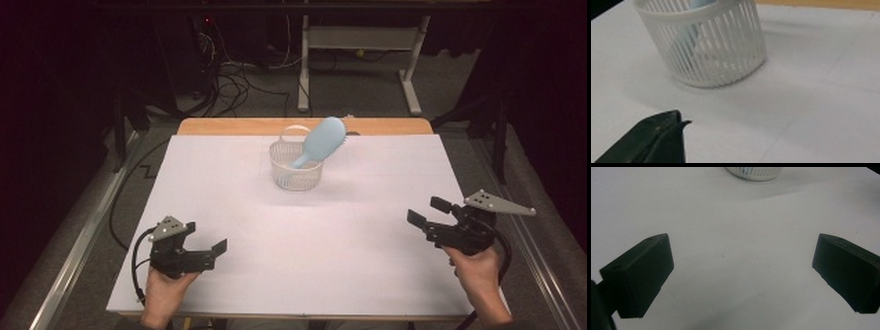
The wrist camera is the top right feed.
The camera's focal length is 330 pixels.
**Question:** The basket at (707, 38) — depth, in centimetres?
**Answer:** About 33.0 cm.

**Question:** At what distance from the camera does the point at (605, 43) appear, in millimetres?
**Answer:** About 568 mm.

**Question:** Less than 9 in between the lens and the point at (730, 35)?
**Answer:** No.

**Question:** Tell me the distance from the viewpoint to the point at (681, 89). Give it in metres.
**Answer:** About 0.391 m.

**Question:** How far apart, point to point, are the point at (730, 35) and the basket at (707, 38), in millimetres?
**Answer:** About 23 mm.

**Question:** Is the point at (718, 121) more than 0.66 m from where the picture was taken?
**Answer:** No.

